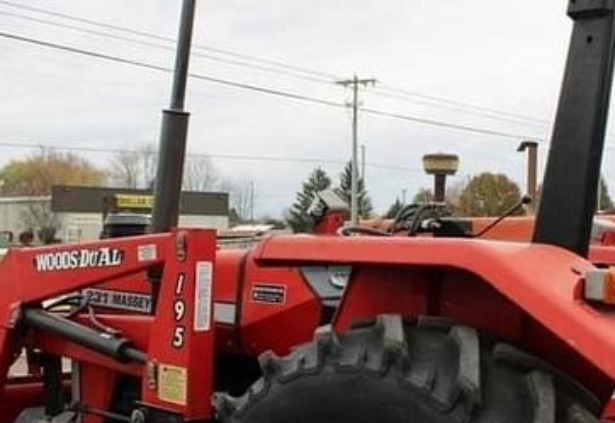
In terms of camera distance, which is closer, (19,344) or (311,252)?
(311,252)

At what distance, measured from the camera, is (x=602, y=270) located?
2.30 meters

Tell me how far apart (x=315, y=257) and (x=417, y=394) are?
29.4 inches

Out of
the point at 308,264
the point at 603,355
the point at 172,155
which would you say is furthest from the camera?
the point at 172,155

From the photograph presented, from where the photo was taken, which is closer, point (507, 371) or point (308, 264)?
point (507, 371)

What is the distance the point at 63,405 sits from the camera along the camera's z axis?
461cm

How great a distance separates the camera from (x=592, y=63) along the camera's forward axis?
2.43 metres

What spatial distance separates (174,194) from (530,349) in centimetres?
179

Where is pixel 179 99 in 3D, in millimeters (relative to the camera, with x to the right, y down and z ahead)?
(-508, -444, 4052)

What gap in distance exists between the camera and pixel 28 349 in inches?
183

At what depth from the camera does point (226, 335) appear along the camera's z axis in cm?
375

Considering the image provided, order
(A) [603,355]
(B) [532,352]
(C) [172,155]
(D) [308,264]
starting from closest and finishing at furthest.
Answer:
(A) [603,355], (B) [532,352], (D) [308,264], (C) [172,155]

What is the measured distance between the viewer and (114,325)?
4.19m

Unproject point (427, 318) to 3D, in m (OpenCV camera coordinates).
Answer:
(0.30, 0.27, 2.52)

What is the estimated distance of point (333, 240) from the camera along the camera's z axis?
115 inches

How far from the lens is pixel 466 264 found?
7.99ft

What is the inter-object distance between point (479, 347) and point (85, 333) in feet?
7.10

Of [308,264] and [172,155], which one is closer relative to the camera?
[308,264]

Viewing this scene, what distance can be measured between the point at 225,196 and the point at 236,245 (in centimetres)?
5700

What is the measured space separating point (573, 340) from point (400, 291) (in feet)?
2.42

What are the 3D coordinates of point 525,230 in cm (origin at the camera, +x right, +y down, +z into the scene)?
(121, 10, 556)

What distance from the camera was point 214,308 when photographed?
12.2 ft

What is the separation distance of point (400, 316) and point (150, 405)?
1390 mm
